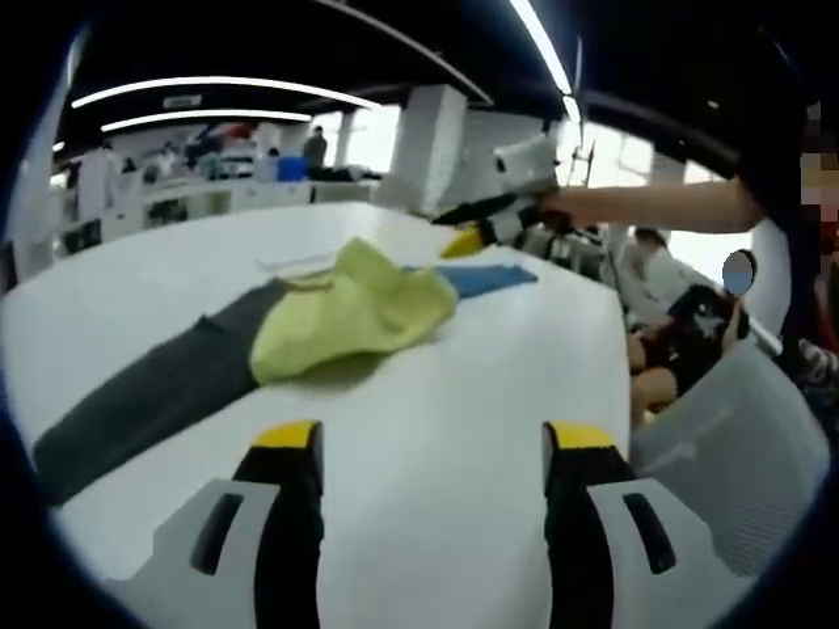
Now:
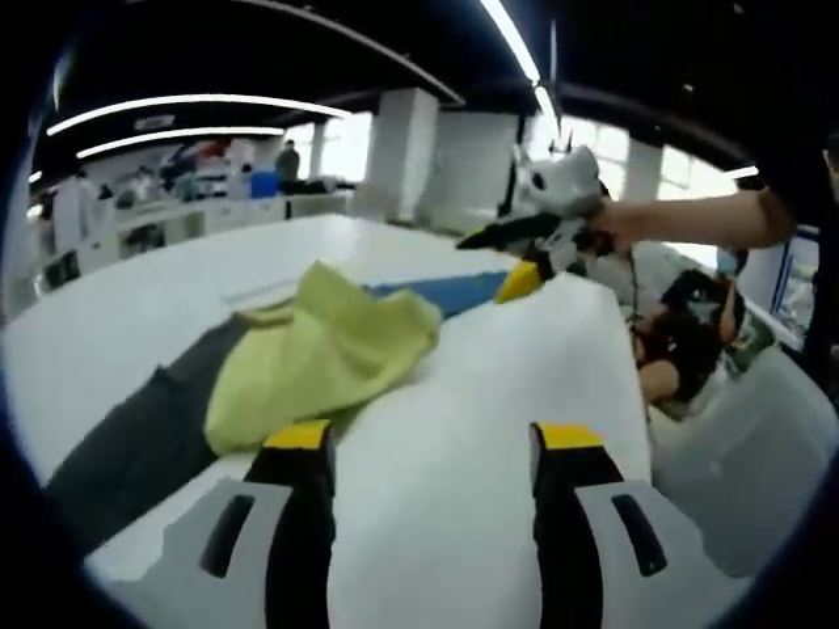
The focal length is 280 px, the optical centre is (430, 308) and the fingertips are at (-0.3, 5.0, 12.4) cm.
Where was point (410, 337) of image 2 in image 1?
[432, 306]
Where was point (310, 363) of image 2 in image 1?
[346, 318]
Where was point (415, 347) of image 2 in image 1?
[434, 315]
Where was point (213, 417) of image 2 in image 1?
[256, 355]
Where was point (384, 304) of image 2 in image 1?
[412, 278]
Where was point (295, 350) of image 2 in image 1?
[333, 308]
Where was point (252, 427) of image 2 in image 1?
[295, 361]
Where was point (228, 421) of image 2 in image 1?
[271, 358]
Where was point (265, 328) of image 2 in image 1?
[304, 291]
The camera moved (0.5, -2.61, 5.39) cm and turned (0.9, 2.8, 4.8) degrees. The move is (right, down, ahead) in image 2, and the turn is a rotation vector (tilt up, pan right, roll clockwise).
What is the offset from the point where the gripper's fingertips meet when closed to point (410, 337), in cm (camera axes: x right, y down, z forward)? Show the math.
Same point in image 1: (432, 306)
Lens distortion: small
Corrected for the turn = (432, 306) rotated by (-0.9, -2.8, -4.8) degrees = (418, 311)
Shift in y = 311 − 337 = -26 px
Pixels from centre = 311 − 308 = 3 px
Depth = (focal length × move down − pixels from centre × move ahead) / shift = (280 × (-2.61) − 3 × 5.39) / (-26) = (-730.8 − 16.17) / (-26) = -746.97 / (-26) = 28.7 cm
Right of the camera = (x − centre x) × depth / focal length = (410 − 430) × 28.7 / 280 = -2.0 cm
Down from the camera = (y − centre y) × depth / focal length = (337 − 308) × 28.7 / 280 = 3.0 cm
From the fingertips = (right, down, depth) − fingertips = (-2.0, 3.0, 28.7) − (-0.3, 5.0, 12.4) = (-1.7, -2.0, 16.3) cm
Between the fingers? no
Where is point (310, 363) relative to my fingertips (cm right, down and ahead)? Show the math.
Same point in image 1: (346, 318)
Lens distortion: too large to triangulate
Estimated depth ≈ 20.2 cm
Right of the camera ≈ -9.5 cm
Down from the camera ≈ 4.3 cm
From the fingertips = (right, down, depth) − fingertips = (-9.5, 4.3, 20.2) − (-0.3, 5.0, 12.4) = (-9.2, -0.7, 7.8) cm
Between the fingers? no
